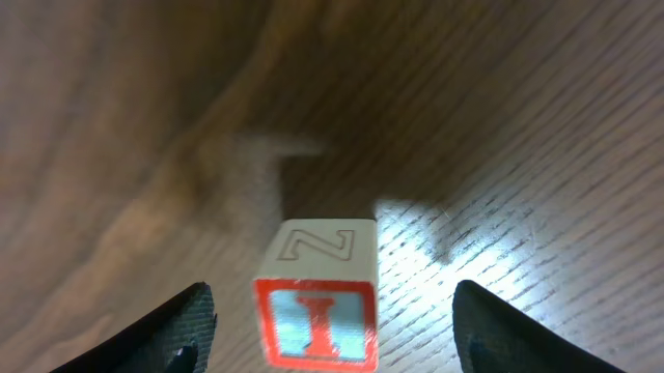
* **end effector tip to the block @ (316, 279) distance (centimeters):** 2.1
